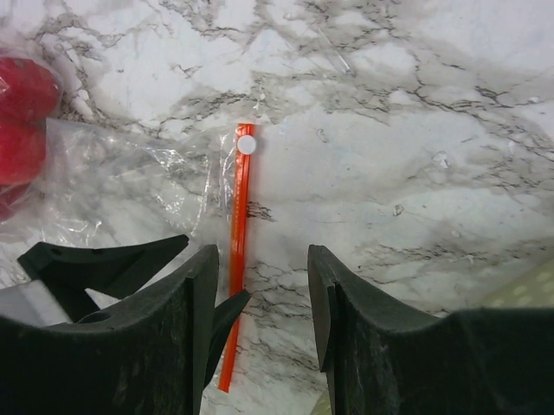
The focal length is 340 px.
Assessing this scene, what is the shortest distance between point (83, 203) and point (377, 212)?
340 millimetres

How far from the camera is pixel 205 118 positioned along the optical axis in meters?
0.304

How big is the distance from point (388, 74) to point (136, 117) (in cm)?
24.2

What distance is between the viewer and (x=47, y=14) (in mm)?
365

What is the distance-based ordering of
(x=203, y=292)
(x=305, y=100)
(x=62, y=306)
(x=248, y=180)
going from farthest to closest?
(x=248, y=180) > (x=305, y=100) > (x=62, y=306) > (x=203, y=292)

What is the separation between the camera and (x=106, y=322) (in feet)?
0.229

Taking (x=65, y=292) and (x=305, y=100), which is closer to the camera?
(x=65, y=292)

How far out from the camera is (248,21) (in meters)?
0.268

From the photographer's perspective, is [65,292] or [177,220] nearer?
[65,292]

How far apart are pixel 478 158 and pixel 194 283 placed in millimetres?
203

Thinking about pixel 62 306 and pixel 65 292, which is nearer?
pixel 62 306

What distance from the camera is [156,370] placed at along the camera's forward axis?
70 millimetres

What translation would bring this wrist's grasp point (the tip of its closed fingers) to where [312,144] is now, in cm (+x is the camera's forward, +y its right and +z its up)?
(11.8, 3.3, 6.9)

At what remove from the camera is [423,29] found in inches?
8.61

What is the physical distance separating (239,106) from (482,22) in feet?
0.590

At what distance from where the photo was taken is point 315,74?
0.835 feet

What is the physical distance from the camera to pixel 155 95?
32.4cm

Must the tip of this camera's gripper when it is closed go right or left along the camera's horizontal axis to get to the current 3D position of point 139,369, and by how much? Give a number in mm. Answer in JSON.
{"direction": "left", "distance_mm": 19}

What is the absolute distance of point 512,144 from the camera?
8.29 inches

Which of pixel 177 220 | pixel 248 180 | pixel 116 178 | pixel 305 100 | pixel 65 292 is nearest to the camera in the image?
pixel 65 292

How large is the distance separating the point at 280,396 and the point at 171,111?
0.294 m

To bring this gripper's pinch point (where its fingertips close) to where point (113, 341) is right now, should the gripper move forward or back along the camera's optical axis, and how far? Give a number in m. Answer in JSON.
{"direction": "back", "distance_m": 0.096}

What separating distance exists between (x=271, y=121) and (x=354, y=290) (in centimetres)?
20.9

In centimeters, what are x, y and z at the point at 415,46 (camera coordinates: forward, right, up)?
(22.3, 9.1, 10.7)

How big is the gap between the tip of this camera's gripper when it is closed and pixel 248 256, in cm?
16.9

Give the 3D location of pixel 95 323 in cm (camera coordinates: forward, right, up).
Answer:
(6.9, -3.8, -2.4)

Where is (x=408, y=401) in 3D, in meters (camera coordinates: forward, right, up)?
(0.047, 0.018, -0.027)
